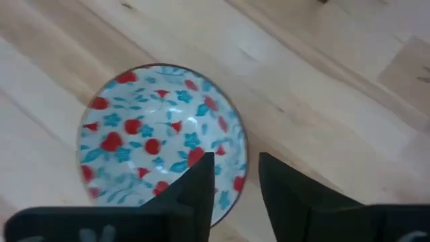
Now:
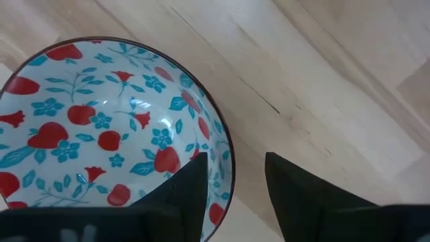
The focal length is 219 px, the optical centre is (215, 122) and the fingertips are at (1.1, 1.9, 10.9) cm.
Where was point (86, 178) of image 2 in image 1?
[136, 176]
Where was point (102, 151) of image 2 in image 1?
[147, 155]
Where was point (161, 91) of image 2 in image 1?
[189, 101]
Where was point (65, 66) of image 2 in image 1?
[126, 88]
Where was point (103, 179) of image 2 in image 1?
[148, 177]
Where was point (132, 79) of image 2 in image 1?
[168, 95]
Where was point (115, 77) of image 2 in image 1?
[156, 95]
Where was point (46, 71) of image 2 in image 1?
[114, 92]
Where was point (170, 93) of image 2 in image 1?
[196, 101]
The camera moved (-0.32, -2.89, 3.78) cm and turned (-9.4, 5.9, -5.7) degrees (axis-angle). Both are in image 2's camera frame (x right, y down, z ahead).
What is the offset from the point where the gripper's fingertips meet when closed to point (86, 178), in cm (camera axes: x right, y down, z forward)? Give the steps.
In image 1: (136, 176)
Lens distortion: small
With the camera's turn undone = (136, 176) rotated by (9.4, -5.9, 5.7) degrees = (108, 131)
Disparity in y = 131 - 178 = -47 px
Pixels from centre = 131 - 122 = 9 px
Depth = (focal length * move down - pixels from centre * move ahead) / disparity = (219 * (-2.89) - 9 * 3.78) / (-47) = (-632.91 - 34.02) / (-47) = -666.93 / (-47) = 14.2 cm
Right of the camera ≈ -8.5 cm
Down from the camera ≈ 3.7 cm
Offset = (right, down, depth) - fingertips = (-8.5, 3.7, 14.2) - (1.1, 1.9, 10.9) = (-9.6, 1.8, 3.3) cm
Between the fingers? no
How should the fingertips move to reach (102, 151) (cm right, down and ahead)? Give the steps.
In image 1: (147, 155)
Lens distortion: small
With the camera's turn undone = (147, 155) rotated by (9.4, -5.9, 5.7) degrees = (121, 111)
Disparity in y = 111 - 151 = -40 px
Pixels from centre = 111 - 122 = -11 px
Depth = (focal length * move down - pixels from centre * move ahead) / disparity = (219 * (-2.89) - (-11) * 3.78) / (-40) = (-632.91 - (-41.58)) / (-40) = -591.33 / (-40) = 14.8 cm
Right of the camera ≈ -7.8 cm
Down from the camera ≈ 2.0 cm
Offset = (right, down, depth) - fingertips = (-7.8, 2.0, 14.8) - (1.1, 1.9, 10.9) = (-8.9, 0.1, 3.9) cm
Between the fingers? no
